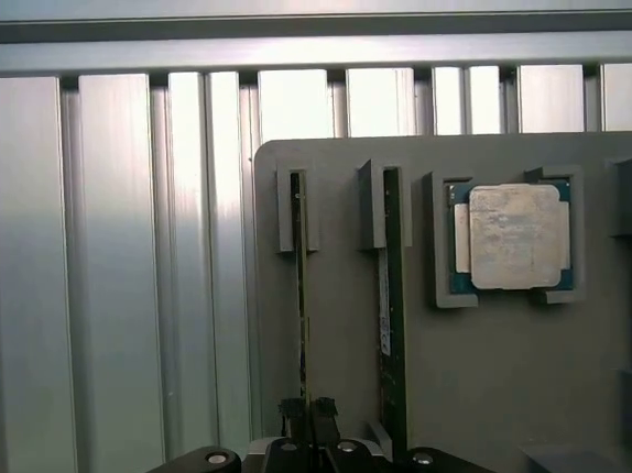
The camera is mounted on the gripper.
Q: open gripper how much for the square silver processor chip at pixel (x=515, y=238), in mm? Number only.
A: 40
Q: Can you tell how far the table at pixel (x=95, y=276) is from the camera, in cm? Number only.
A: 19.4
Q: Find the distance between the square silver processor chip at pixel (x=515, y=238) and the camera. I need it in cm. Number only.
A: 17.5
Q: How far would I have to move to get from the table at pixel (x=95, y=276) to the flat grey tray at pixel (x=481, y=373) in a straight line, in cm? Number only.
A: 17.6
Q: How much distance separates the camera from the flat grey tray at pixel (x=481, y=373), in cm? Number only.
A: 18.9
